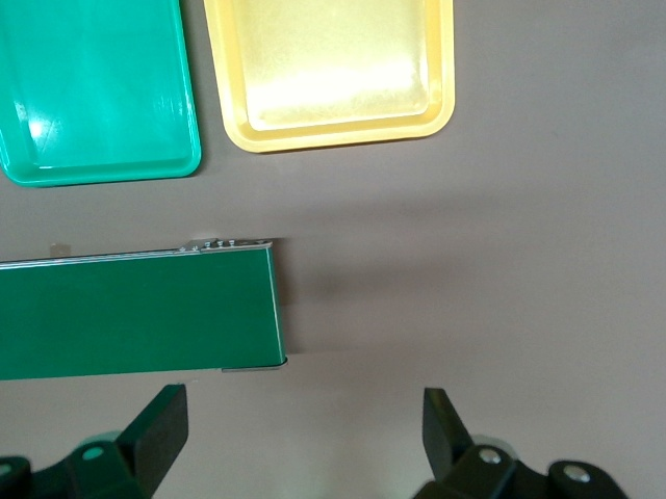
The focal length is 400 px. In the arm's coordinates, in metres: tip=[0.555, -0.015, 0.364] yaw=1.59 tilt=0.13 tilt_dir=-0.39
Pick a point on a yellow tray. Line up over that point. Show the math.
Yellow tray: at (315, 73)
Spot straight below the gripper: (338, 232)
Error right in the image ≈ -0.024 m
Error up in the image ≈ 0.192 m
Image right, in the arm's axes = (cos(yaw), sin(yaw)) = (cos(1.59), sin(1.59)) = (-0.019, 1.000)
Image up, in the arm's axes = (-sin(yaw), cos(yaw)) = (-1.000, -0.019)
Move = error right × image right + error up × image up = -0.024 × (-0.019, 1.000) + 0.192 × (-1.000, -0.019) = (-0.192, -0.028) m
Target = tip + move = (0.555, -0.015) + (-0.192, -0.028) = (0.363, -0.043) m
Distance to move = √((-0.192)² + (-0.028)²) = 0.194 m
Lined up already (within 0.02 m)? 0.194 ≥ 0.02, so no
